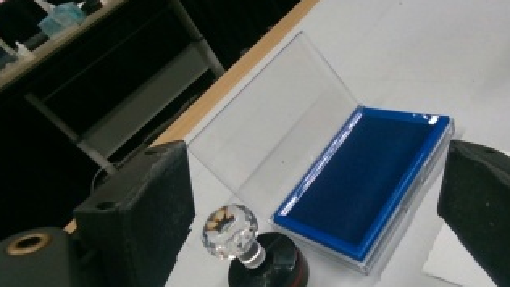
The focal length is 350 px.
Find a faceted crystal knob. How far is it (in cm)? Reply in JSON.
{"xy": [231, 228], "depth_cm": 20.2}
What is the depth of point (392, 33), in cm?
41.1
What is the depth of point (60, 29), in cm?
107.6
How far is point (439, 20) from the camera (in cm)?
38.8
